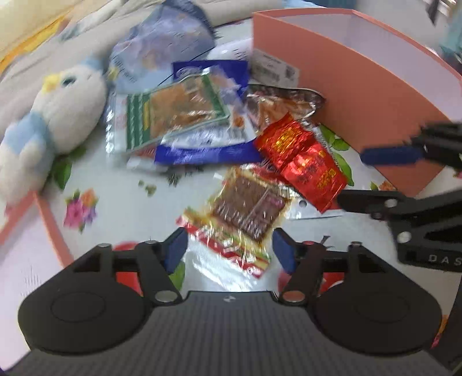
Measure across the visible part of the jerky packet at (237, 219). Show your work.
True size ≈ 8.4 cm
Edges: (216, 252), (264, 181)
Size in pixels = √((264 - 216)² + (252 - 181)²) = 86 px
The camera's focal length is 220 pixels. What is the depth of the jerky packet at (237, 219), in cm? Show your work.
Depth = focal length · true size / size in pixels = 220 · 8.4 / 86 = 21.5 cm
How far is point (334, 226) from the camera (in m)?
0.193
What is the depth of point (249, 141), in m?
0.238
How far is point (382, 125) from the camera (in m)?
0.187
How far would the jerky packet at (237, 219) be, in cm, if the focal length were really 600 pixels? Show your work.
Depth = focal length · true size / size in pixels = 600 · 8.4 / 86 = 58.6 cm
